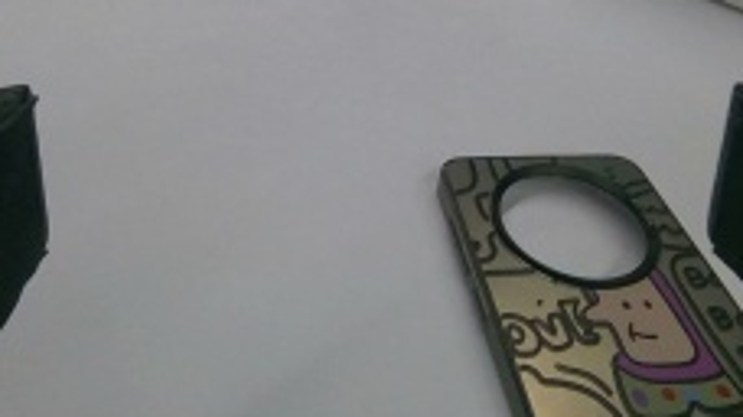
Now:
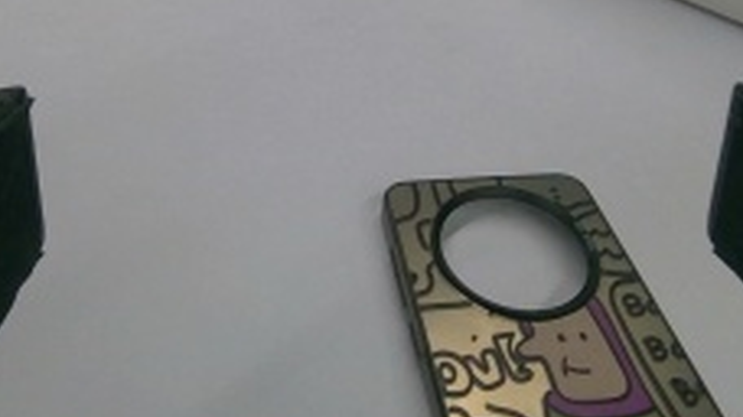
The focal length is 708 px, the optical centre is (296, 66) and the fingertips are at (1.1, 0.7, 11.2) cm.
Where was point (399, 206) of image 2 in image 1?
[456, 180]
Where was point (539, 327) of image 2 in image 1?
[603, 295]
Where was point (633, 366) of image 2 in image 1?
[699, 333]
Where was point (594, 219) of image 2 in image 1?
[650, 197]
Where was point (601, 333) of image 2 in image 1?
[665, 302]
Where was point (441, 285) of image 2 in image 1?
[504, 253]
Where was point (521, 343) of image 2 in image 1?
[586, 308]
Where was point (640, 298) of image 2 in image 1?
[701, 271]
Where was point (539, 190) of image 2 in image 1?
[594, 169]
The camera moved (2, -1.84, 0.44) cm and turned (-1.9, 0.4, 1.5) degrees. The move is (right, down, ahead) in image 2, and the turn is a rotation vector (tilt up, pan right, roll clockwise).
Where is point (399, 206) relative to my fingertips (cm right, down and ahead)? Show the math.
Match in image 1: (456, 180)
Lens distortion: small
Corrected for the turn = (456, 180) rotated by (1.9, -0.4, -1.5) degrees = (453, 152)
Parallax in x = 453 − 399 = 54 px
Pixels from centre = 453 − 296 = 157 px
Depth = (focal length × move right − pixels from centre × move ahead) / parallax = (708 × 2 − 157 × 0.44) / 54 = (1416 − 69.08) / 54 = 1346.92 / 54 = 24.9 cm
Right of the camera = (x − centre x) × depth / focal length = (399 − 296) × 24.9 / 708 = 3.6 cm
Down from the camera = (y − centre y) × depth / focal length = (206 − 66) × 24.9 / 708 = 4.9 cm
Offset = (right, down, depth) − fingertips = (3.6, 4.9, 24.9) − (1.1, 0.7, 11.2) = (2.5, 4.2, 13.7) cm
Would the fingertips close on that exact spot? no
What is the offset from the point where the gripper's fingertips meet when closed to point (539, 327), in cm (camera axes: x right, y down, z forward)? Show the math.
Match in image 1: (603, 295)
Lens distortion: small
Corrected for the turn = (603, 295) rotated by (1.9, -0.4, -1.5) degrees = (600, 261)
Parallax in y = 261 − 327 = -66 px
Pixels from centre = 261 − 66 = 195 px
Depth = (focal length × move down − pixels from centre × move ahead) / parallax = (708 × (-1.84) − 195 × 0.44) / (-66) = (-1302.72 − 85.8) / (-66) = -1388.52 / (-66) = 21.0 cm
Right of the camera = (x − centre x) × depth / focal length = (539 − 296) × 21.0 / 708 = 7.2 cm
Down from the camera = (y − centre y) × depth / focal length = (327 − 66) × 21.0 / 708 = 7.7 cm
Offset = (right, down, depth) − fingertips = (7.2, 7.7, 21.0) − (1.1, 0.7, 11.2) = (6.1, 7.0, 9.8) cm
Would the fingertips close on that exact spot? no
